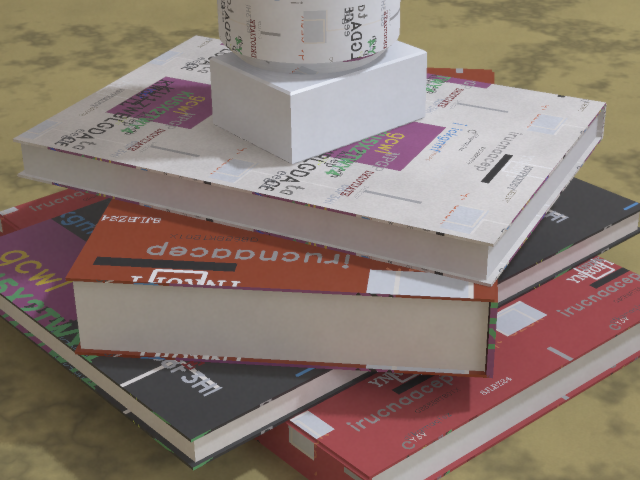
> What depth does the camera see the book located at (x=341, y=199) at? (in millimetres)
Around 384mm.
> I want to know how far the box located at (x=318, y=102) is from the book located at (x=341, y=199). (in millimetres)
Around 38mm.
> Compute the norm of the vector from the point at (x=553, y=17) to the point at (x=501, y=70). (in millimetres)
Around 99mm.
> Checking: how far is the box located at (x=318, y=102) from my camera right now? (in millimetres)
Around 403mm.
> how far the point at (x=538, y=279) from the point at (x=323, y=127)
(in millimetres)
Around 97mm.
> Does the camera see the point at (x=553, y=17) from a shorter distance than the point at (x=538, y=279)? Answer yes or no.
No.
